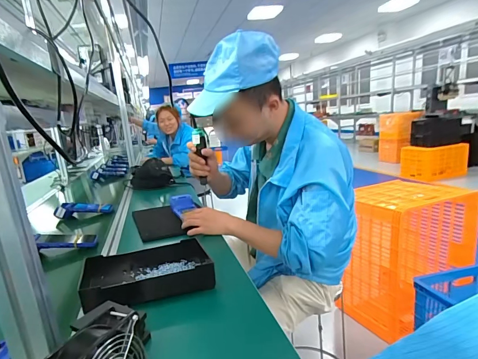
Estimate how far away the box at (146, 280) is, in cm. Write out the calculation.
Opposite edges: (78, 290), (213, 264)
Actual span: about 29.3 cm
Span in the image = sqrt((213 - 78)^2 + (290 - 264)^2) = 137 px
Focal length: about 330 px
Depth = focal length * actual span / span in the image = 330 * 29.3 / 137 = 70.6 cm
